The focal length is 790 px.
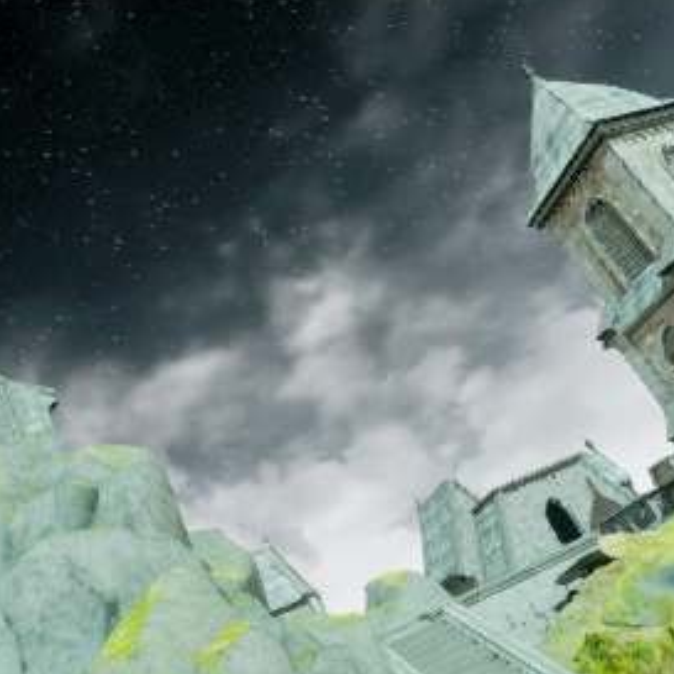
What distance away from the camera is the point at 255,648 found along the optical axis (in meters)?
11.0

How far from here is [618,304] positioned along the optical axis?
33.5m

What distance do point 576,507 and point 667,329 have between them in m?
19.0

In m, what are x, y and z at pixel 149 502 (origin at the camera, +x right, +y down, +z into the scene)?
(-3.75, 3.32, 15.03)

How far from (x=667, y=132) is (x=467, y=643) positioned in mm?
22742

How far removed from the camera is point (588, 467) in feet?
160

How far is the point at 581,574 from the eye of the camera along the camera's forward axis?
23.3 m

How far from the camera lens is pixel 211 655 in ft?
34.9

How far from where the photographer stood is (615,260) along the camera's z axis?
33.4 m

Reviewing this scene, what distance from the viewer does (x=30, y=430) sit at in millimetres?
19968

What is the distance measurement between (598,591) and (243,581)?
10827mm

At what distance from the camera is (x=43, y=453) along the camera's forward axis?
55.2 feet

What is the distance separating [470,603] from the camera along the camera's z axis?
71.8 ft

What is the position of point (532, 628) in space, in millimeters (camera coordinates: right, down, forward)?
(5211, 8065, 21648)

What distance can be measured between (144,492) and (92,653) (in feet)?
11.0

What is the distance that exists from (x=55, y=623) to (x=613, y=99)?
30865 millimetres

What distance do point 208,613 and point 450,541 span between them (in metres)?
38.9

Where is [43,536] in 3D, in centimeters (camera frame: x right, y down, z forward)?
(-553, 379, 1399)
